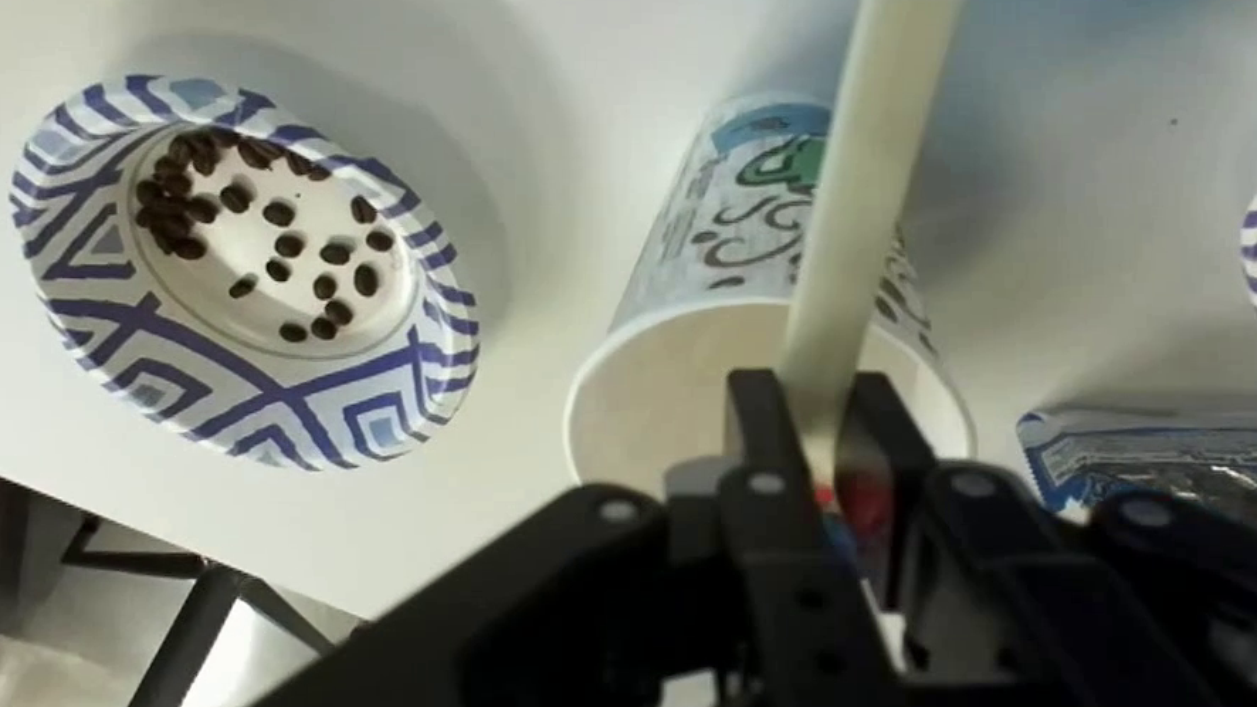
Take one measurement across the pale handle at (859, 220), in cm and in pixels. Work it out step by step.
Real size ≈ 1.2 cm
Edges: (813, 208), (895, 231)
Size in pixels = √((895 − 813)² + (231 − 208)²) = 85 px
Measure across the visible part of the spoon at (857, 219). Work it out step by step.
Real size ≈ 1.2 cm
Edges: (813, 207), (896, 230)
Size in pixels = √((896 − 813)² + (230 − 207)²) = 86 px
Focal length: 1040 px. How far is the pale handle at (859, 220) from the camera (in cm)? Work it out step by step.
Depth = focal length × real size / size in pixels = 1040 × 1.2 / 85 = 14.7 cm
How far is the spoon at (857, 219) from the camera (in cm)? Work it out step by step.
Depth = focal length × real size / size in pixels = 1040 × 1.2 / 86 = 14.5 cm
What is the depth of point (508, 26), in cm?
29.1
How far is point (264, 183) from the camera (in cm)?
33.8
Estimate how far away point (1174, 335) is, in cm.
32.6
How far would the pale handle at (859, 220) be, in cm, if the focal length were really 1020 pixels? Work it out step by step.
Depth = focal length × real size / size in pixels = 1020 × 1.2 / 85 = 14.4 cm
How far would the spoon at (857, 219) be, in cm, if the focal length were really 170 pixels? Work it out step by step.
Depth = focal length × real size / size in pixels = 170 × 1.2 / 86 = 2.4 cm
